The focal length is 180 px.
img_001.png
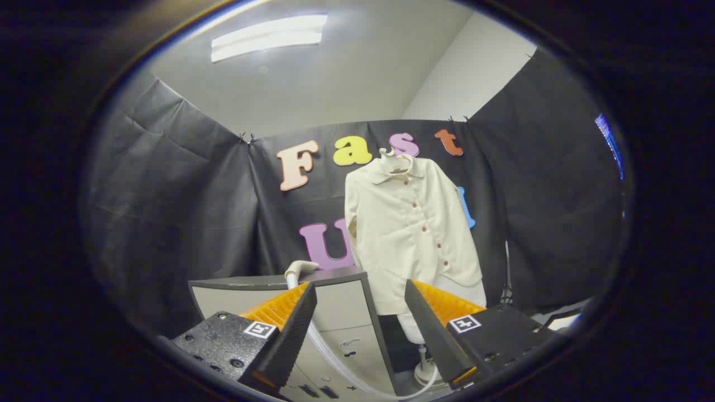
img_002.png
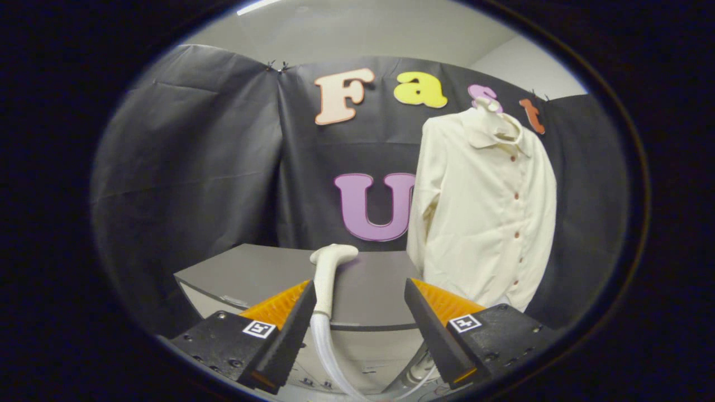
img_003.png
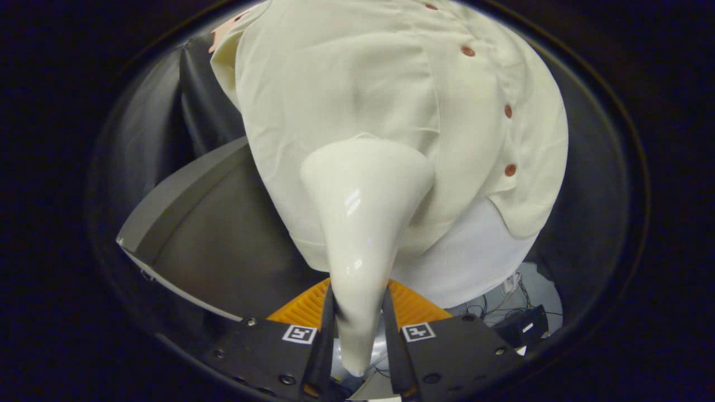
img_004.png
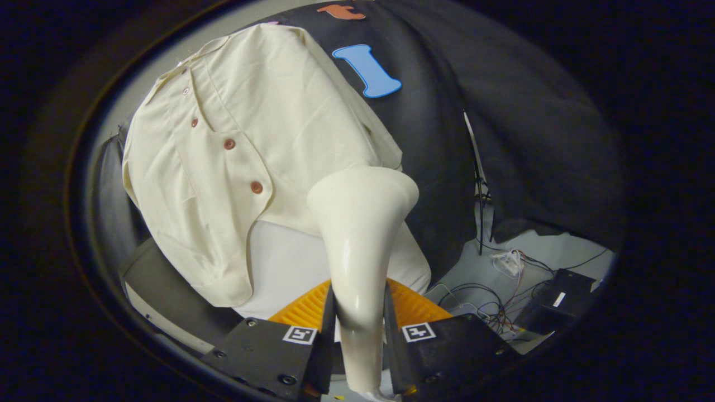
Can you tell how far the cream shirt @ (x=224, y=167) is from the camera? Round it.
Around 6 inches
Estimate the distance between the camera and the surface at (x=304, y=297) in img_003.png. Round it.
Around 4 inches
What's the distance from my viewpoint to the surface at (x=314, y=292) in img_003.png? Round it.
Around 4 inches
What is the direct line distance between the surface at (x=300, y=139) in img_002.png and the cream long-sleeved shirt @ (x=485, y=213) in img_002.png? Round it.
Around 27 inches
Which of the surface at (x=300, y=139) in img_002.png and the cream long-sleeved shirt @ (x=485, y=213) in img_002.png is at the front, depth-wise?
The cream long-sleeved shirt @ (x=485, y=213) in img_002.png
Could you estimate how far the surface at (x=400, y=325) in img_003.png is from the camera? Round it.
Around 3 inches
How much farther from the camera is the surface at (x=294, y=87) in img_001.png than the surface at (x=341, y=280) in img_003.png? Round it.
62 inches
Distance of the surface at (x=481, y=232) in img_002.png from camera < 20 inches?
Yes
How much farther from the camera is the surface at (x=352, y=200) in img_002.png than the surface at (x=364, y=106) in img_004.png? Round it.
17 inches
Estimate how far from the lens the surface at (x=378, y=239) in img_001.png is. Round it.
Around 22 inches
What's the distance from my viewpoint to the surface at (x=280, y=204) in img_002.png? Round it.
Around 26 inches
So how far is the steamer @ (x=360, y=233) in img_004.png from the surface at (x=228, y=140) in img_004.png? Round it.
Around 8 inches
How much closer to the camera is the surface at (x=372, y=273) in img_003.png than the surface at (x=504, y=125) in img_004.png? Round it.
15 inches
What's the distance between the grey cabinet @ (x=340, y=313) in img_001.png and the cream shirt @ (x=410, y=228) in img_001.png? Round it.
Around 15 inches
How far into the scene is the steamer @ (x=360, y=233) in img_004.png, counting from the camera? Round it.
Around 5 inches
